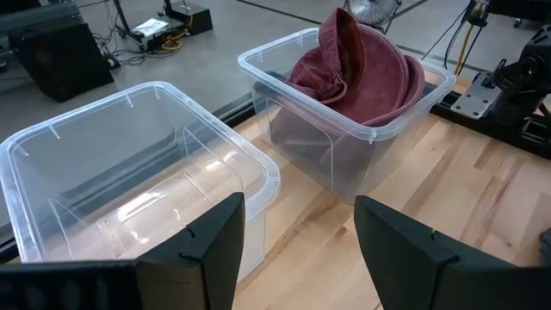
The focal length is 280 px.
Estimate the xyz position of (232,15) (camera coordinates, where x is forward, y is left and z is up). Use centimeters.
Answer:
(350.5, 56.9, 179.9)

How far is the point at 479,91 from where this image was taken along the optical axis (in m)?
0.54

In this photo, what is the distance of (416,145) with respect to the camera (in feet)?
1.60

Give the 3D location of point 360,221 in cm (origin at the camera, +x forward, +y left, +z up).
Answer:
(10.0, -3.0, -2.3)

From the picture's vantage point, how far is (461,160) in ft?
1.49

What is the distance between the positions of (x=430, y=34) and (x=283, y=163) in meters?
2.97

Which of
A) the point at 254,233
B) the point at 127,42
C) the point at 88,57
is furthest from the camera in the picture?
the point at 127,42

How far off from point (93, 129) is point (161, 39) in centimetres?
294.9

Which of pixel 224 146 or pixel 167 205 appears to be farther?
pixel 167 205

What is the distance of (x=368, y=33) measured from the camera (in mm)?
376

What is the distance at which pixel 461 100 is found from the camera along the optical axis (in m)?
0.53

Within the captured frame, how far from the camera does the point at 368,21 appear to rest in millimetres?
2897

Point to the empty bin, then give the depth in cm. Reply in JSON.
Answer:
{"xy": [129, 172], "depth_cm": 41.2}

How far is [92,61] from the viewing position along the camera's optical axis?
2231mm

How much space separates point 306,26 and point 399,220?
3467 millimetres

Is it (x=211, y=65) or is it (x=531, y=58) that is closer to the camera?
(x=531, y=58)

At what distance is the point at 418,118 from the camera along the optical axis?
12.61 inches

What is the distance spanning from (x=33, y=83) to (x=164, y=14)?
61.00 inches

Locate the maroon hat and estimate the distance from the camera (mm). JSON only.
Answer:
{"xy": [357, 64], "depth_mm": 393}
